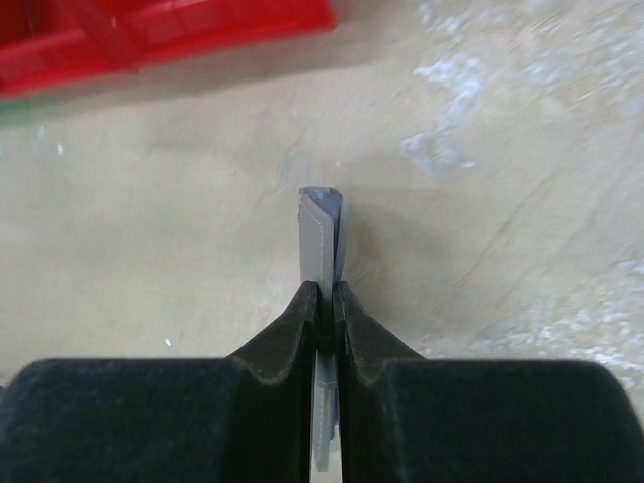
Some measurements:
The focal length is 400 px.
Pixel (425,426) — depth?
Answer:
approximately 31 millimeters
Tell me which of pixel (203,31) and pixel (303,436) sits nearer to the lens.
Answer:
pixel (303,436)
Please compare pixel (135,37) and pixel (147,338) and say which is nearer to the camera.
Answer:
pixel (135,37)
Find the depth of pixel (446,166).
Answer:
approximately 201 millimeters
Range to pixel (597,340)?
Answer:
approximately 192 millimeters
what's the real distance pixel (425,426) to pixel (147,338)
Answer:
approximately 309 millimeters
